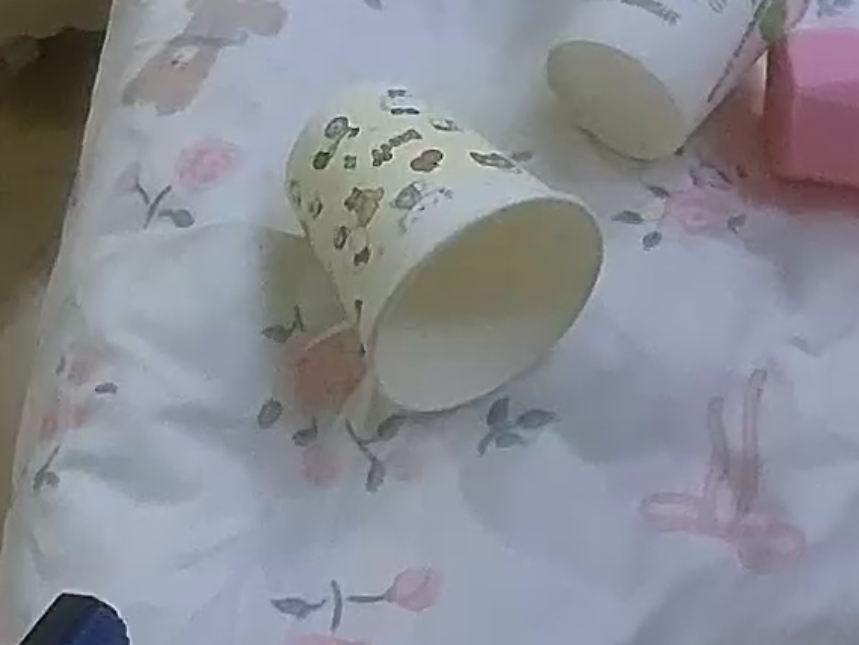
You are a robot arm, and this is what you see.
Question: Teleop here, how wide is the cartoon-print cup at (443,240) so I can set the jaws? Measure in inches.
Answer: 2.2 in

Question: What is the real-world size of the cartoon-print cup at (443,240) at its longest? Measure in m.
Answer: 0.089 m

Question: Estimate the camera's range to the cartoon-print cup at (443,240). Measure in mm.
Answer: 208 mm

